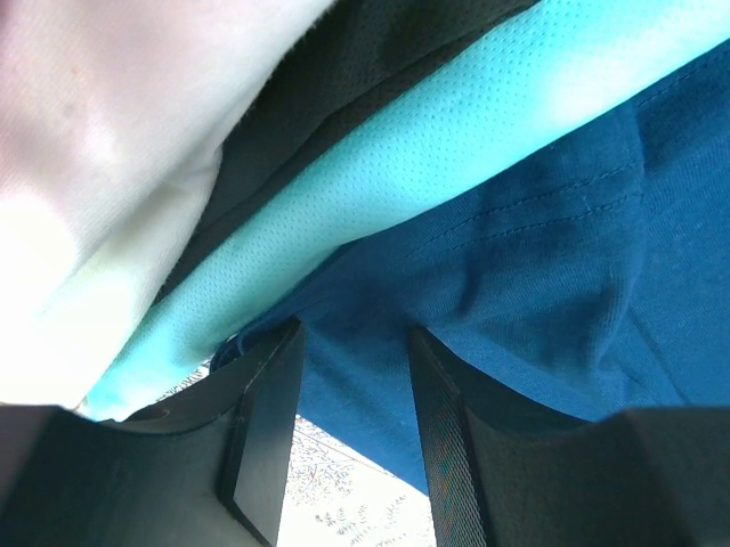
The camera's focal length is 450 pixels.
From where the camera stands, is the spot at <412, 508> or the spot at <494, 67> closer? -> the spot at <494, 67>
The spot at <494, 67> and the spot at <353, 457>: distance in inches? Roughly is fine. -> approximately 6 inches
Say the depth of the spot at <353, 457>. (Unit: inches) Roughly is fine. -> approximately 8 inches
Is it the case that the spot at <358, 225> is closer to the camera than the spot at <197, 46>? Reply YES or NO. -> NO
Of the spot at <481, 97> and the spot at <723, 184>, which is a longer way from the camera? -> the spot at <723, 184>
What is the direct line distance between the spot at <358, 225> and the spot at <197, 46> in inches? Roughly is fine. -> approximately 2 inches
